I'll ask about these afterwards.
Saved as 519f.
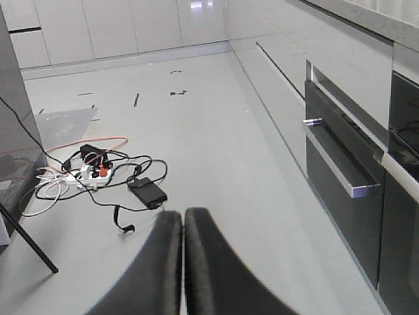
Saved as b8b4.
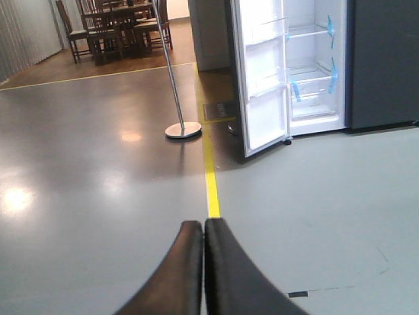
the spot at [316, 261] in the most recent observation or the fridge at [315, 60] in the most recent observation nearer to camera spot at [316, 261] in the most recent observation
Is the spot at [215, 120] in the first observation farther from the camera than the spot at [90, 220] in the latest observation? yep
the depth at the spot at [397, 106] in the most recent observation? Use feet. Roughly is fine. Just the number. 7
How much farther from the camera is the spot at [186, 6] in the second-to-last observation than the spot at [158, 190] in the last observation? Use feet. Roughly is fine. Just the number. 5
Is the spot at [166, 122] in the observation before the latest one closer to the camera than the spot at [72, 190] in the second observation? nope
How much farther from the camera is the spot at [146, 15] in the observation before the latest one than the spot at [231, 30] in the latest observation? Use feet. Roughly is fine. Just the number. 6
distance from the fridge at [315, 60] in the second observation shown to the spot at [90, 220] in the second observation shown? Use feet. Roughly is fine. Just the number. 6
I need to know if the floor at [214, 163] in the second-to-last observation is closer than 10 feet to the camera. yep
